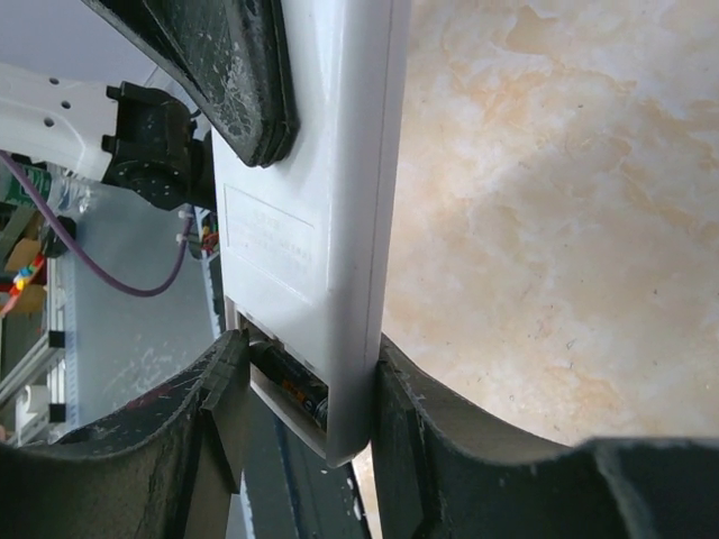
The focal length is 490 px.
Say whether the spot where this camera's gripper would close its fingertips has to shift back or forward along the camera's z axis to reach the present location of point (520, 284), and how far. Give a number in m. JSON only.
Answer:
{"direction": "forward", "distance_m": 0.156}

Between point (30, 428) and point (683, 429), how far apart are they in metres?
0.844

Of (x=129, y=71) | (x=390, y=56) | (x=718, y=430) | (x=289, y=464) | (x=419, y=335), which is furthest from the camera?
(x=129, y=71)

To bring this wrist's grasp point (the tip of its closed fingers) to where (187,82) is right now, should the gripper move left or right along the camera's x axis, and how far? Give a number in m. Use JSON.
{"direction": "left", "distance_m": 0.020}

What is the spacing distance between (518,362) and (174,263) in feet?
1.382

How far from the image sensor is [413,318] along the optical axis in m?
0.348

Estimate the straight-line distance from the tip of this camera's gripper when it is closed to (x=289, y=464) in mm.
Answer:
285

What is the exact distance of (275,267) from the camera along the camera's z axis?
113 mm

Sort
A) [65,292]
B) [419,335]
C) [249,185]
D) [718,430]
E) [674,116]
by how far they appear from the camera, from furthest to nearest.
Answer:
[65,292], [419,335], [674,116], [718,430], [249,185]

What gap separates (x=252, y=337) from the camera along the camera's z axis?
13.5 cm

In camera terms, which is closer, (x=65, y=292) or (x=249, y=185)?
(x=249, y=185)

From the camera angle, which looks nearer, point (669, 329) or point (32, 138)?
point (669, 329)

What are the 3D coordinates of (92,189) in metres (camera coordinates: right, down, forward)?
(-0.454, -0.137, 0.788)

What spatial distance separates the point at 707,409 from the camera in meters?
0.238

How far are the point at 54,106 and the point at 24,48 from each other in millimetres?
356

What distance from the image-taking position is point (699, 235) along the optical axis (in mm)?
252

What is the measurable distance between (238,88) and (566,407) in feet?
0.840

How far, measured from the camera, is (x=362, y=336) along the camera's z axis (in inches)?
4.16

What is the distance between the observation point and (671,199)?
0.860ft

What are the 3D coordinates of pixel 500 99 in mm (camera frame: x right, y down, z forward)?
(93, -114, 334)

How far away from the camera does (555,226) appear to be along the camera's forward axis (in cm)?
29.7

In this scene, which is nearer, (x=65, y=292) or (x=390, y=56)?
(x=390, y=56)

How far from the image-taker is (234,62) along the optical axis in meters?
0.087

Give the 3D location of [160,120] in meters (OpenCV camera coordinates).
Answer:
(-0.168, -0.125, 0.394)

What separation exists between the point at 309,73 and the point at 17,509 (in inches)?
2.97

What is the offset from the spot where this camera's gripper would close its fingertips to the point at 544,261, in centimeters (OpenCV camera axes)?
(12.6, -2.6, 15.0)

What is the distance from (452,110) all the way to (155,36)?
28.3 centimetres
